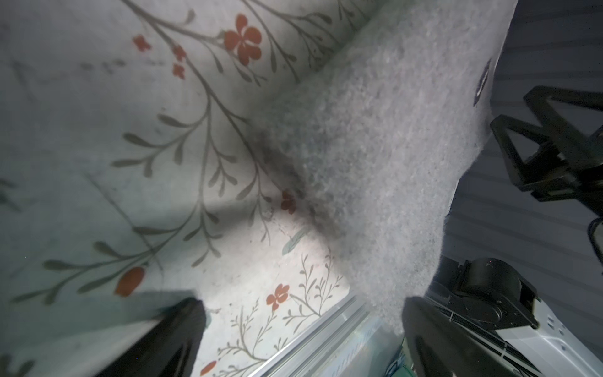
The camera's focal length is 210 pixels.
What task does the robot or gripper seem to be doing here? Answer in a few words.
Handling a soft cloth
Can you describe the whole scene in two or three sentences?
A soft, fuzzy grey cloth lies partly over a pale surface printed with leafy stems and small reddish flowers. Two dark, blurry gripper tips show at the bottom edge. Black mechanical parts stand at the right, in front of a grey ridged background.
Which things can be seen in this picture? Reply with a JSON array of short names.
["patterned surface", "grey fuzzy cloth", "dark gripper tips", "black mechanical parts", "pale metallic-looking rail"]
In three-dimensional space, how far apart are point [180, 142] and the grey scarf seen at [375, 146]? Report lengths in inches. Round it.
Approximately 3 in.
Depth check: is the grey scarf seen at [375, 146] in front of point [286, 243] from the camera's point of view? (yes/no)
Yes.
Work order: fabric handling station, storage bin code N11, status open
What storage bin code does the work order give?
N11
